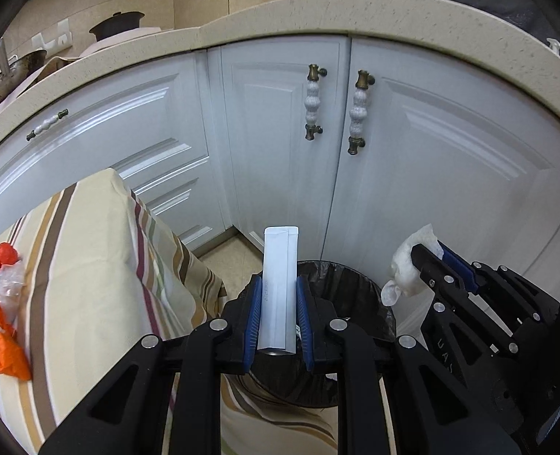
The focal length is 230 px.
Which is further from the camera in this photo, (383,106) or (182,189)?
(182,189)

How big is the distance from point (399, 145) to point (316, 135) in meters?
0.139

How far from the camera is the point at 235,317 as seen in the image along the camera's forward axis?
8.4 centimetres

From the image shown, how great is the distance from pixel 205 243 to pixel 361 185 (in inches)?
25.17

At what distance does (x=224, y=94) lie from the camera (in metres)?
0.470

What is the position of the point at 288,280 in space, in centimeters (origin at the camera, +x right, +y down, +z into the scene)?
(0.5, 3.0, 12.3)

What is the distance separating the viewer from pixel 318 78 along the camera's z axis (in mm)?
273

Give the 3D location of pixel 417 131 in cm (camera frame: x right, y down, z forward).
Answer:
(16.7, -11.7, 21.9)

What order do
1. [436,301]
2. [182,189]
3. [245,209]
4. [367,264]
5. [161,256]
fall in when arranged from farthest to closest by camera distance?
[245,209] → [182,189] → [367,264] → [161,256] → [436,301]

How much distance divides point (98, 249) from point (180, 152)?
0.469m

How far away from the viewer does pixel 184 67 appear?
41.2 cm

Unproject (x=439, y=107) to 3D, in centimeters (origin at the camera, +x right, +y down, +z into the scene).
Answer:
(18.0, -13.6, 18.1)

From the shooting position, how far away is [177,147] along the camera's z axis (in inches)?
21.24

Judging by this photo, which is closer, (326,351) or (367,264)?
(326,351)

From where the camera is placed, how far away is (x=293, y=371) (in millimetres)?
334

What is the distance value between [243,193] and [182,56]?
0.428 metres

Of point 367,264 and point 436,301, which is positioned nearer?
point 436,301

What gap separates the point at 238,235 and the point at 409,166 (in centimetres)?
79.6

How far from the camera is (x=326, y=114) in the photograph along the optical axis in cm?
30.3

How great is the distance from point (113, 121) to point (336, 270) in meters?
0.589

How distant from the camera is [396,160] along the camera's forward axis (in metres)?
0.265

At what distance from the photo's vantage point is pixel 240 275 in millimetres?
822

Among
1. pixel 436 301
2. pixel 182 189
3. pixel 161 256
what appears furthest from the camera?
pixel 182 189
